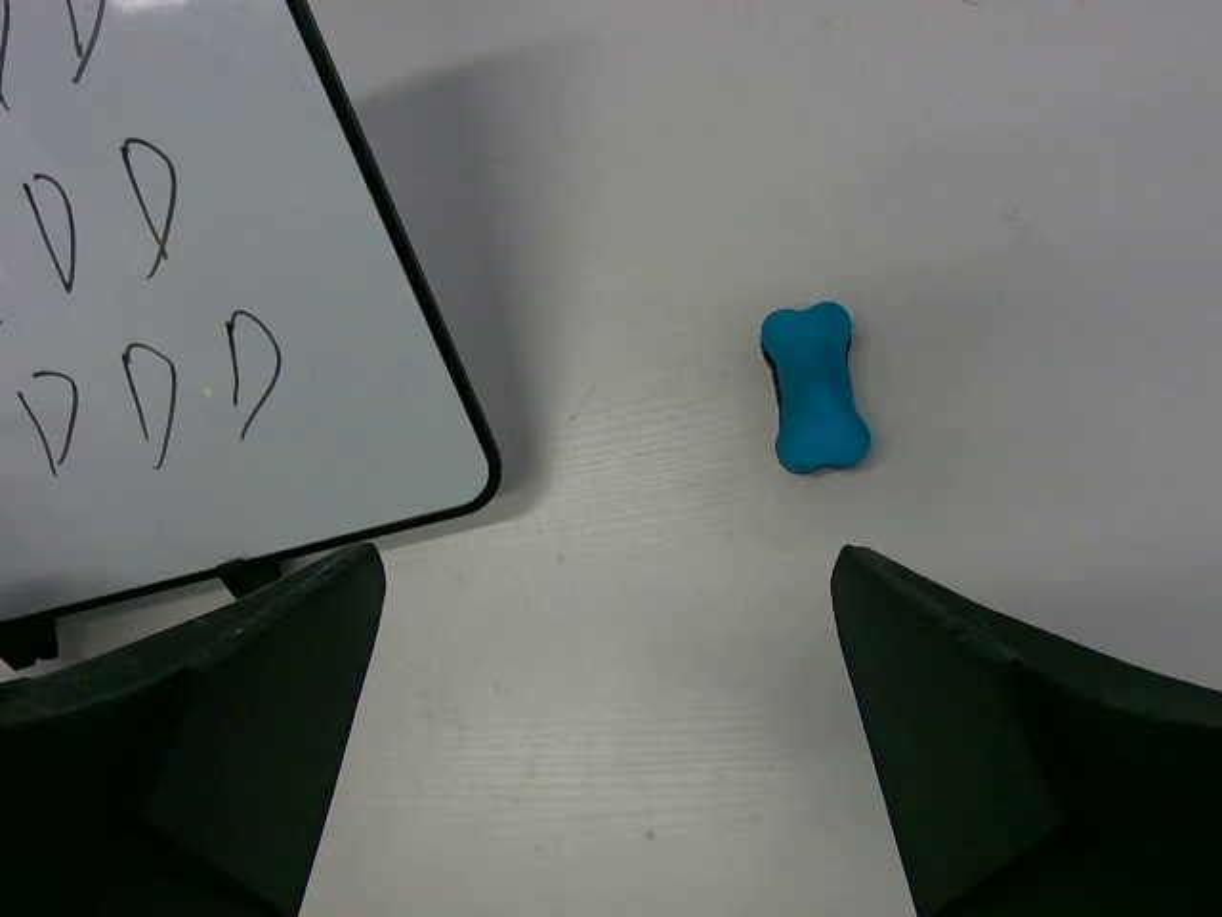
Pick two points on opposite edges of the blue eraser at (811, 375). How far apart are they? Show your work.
Physical size ≈ 6.8 cm
Opposite edges: (800, 310), (827, 466)
Size in pixels = sqrt((827 - 800)^2 + (466 - 310)^2) = 158 px
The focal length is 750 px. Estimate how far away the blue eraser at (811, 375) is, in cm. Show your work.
Depth = focal length * physical size / size in pixels = 750 * 6.8 / 158 = 32.3 cm
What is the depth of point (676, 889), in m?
0.328
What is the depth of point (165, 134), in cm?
27.5
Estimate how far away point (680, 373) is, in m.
0.353
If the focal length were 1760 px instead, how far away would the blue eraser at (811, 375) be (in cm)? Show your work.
Depth = focal length * physical size / size in pixels = 1760 * 6.8 / 158 = 75.7 cm
